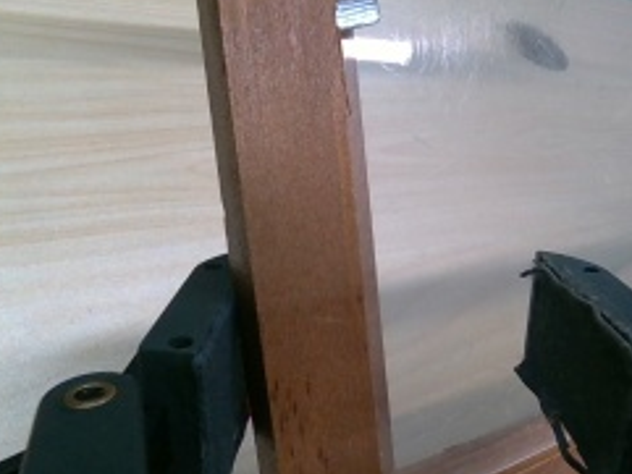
Query: the camera and point (546,383) less than 3.9 cm apart? (Y/N)
Result: N
Query: Work out how far point (114,98) is from the camera's viewpoint. Give it in cm.
Result: 21.3
Query: Range to point (177,394) in cm?
Result: 6.6
Query: what depth is point (14,150) at
Give it in cm.
Result: 18.5
Query: Point (352,349) — depth in cm?
Result: 7.7
Query: Kindly provide the distance between point (127,352) and point (177,394). Give it in cm.
Result: 9.7
Query: What's the depth of point (334,373) in this frame in cm?
Result: 7.7
Query: Please give distance of point (546,383) from point (114,98). Give it in cm.
Result: 18.3
